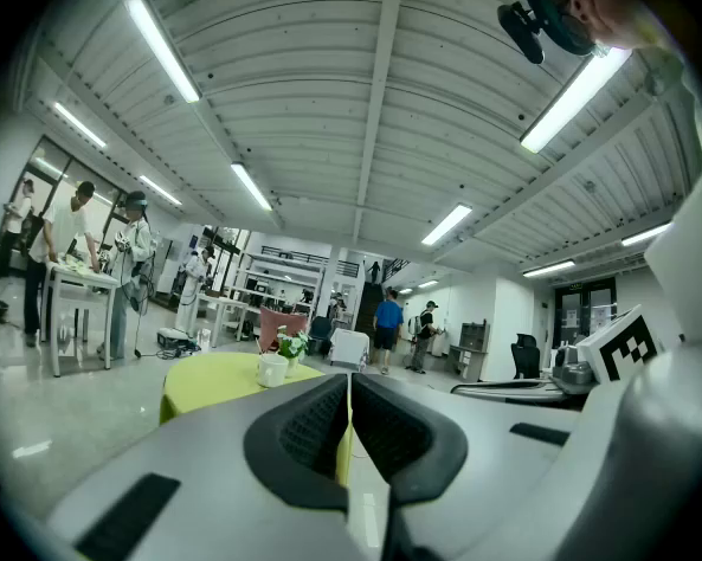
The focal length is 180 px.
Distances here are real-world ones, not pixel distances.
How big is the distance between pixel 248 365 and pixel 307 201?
114.67 inches

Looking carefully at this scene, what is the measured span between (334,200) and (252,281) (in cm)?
292.5

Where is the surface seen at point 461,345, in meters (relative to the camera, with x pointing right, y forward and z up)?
(3.022, 4.325, -1.746)

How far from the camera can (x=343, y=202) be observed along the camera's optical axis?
3138mm

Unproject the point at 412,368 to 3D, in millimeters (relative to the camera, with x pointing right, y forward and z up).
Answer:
(1473, 3891, -2092)

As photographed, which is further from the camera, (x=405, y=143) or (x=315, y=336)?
(x=315, y=336)

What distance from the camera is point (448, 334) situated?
5031 millimetres

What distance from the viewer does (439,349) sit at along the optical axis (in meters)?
5.07

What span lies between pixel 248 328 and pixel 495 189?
5.02 metres

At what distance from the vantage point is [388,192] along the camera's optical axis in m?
2.77

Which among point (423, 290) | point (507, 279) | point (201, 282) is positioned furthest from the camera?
point (423, 290)

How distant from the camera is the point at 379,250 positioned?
470.5 cm

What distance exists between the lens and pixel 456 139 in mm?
1541

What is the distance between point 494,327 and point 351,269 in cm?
410.4

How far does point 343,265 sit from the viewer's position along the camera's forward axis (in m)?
5.39

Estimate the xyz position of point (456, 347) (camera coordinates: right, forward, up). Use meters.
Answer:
(2.835, 4.263, -1.776)

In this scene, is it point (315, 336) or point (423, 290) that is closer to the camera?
point (315, 336)

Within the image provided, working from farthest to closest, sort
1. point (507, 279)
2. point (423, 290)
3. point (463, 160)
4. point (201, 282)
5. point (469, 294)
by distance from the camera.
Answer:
point (423, 290)
point (469, 294)
point (507, 279)
point (201, 282)
point (463, 160)

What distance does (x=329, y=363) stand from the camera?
326.5 centimetres

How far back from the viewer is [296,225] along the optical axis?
463.6 centimetres

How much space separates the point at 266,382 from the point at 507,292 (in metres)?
5.24

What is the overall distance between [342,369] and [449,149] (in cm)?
369.9

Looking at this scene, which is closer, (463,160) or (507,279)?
(463,160)
